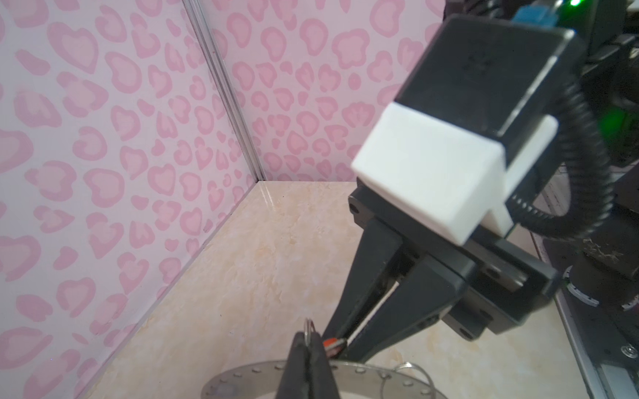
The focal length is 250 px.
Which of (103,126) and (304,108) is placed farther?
(304,108)

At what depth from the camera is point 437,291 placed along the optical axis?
0.112 metres

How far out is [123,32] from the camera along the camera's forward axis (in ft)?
1.588

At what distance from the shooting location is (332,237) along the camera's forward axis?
0.574 metres

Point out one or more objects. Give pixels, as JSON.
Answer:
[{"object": "small split ring", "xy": [308, 325]}]

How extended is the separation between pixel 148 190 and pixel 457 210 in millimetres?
636

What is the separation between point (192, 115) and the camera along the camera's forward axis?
2.088ft

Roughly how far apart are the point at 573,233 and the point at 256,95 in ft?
2.456

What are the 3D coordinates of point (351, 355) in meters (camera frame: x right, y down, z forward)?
(0.015, 0.070, 0.118)

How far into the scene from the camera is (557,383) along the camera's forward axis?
1.021ft

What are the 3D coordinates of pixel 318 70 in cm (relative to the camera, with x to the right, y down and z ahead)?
(-0.4, -30.8, 64.0)

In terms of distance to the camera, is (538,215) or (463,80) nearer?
(463,80)

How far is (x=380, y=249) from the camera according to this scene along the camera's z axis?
5.05 inches

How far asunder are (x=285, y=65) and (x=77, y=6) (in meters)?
0.412

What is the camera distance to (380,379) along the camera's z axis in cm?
10.1

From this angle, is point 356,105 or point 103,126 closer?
point 103,126

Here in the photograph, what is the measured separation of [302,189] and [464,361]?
533 mm

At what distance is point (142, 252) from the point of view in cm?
52.5
